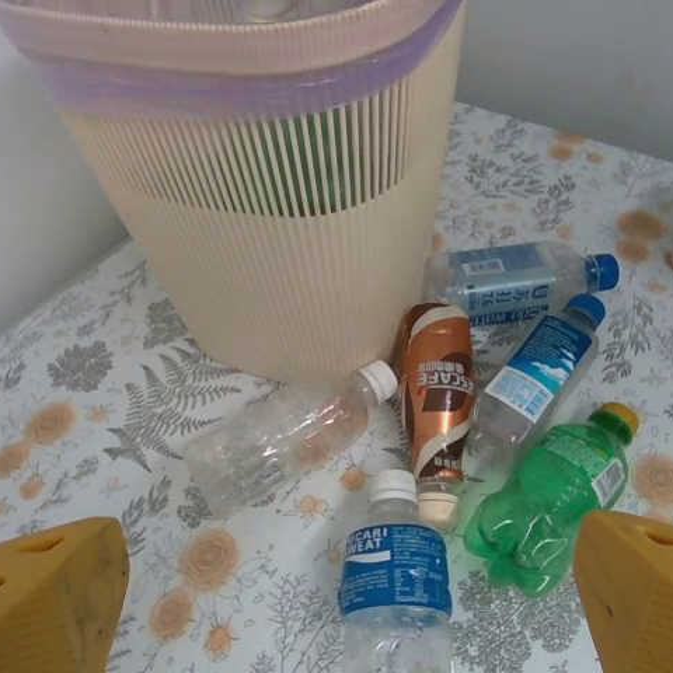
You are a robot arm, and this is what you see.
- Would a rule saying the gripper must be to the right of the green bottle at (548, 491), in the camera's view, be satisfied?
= no
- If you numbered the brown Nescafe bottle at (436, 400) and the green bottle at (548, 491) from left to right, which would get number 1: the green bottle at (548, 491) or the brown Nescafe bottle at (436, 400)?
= the brown Nescafe bottle
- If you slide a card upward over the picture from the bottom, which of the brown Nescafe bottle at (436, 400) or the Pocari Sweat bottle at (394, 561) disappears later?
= the brown Nescafe bottle
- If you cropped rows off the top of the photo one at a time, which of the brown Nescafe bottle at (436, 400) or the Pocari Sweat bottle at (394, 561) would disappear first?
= the brown Nescafe bottle
